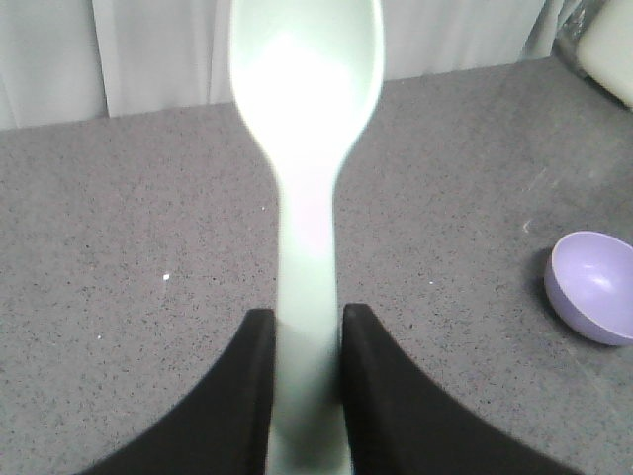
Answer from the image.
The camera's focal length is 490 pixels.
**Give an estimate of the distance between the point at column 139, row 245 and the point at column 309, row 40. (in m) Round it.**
~0.44 m.

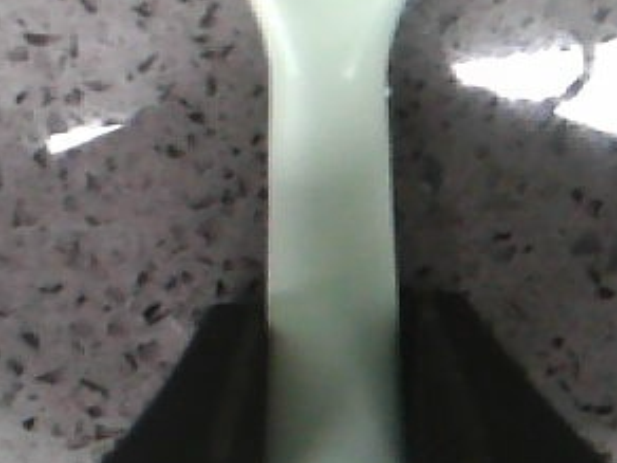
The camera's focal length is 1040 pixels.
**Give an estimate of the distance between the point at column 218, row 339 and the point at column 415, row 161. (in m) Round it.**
~0.03 m.

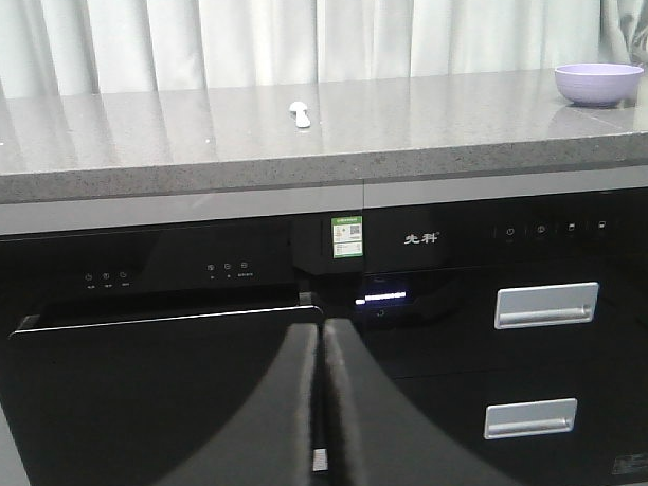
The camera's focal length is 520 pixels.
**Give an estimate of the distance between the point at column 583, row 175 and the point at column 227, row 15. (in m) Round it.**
~0.86 m.

